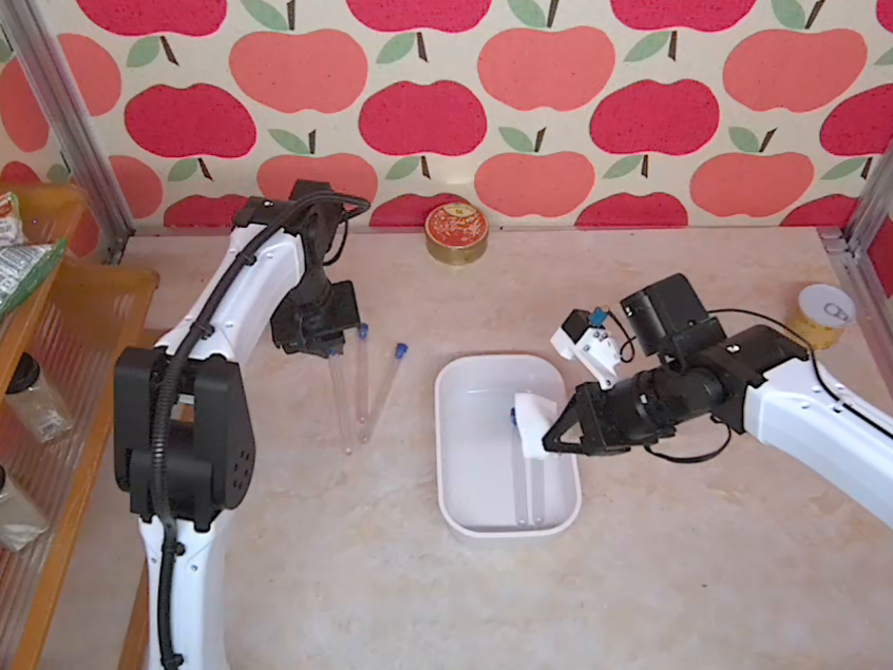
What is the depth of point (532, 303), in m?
1.148
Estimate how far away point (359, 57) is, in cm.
103.9
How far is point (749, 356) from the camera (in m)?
0.614
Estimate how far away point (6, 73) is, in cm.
97.3
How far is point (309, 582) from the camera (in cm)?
88.3
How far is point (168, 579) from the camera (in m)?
0.609
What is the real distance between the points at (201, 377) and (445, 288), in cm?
63.0
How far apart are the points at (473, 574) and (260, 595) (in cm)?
24.2
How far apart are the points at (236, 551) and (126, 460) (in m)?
0.362
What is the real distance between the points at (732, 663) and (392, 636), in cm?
36.6
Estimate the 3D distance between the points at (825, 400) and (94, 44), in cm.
96.0
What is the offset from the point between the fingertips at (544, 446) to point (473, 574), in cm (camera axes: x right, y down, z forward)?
-7.2, 16.0, 7.2
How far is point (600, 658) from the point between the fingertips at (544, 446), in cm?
24.0
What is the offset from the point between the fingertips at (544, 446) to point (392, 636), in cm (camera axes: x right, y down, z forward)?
-16.2, 21.3, 3.1
